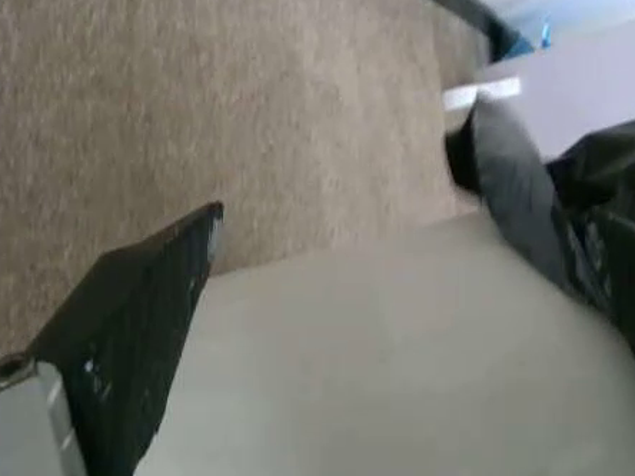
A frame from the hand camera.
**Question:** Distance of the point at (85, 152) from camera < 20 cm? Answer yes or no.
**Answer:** no

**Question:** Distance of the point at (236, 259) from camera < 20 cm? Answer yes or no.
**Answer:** no

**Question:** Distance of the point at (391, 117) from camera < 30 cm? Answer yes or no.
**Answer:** no

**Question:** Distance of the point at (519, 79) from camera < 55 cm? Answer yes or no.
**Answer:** no

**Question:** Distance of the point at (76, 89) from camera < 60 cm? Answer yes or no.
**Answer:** yes

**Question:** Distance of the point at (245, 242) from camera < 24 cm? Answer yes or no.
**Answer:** no

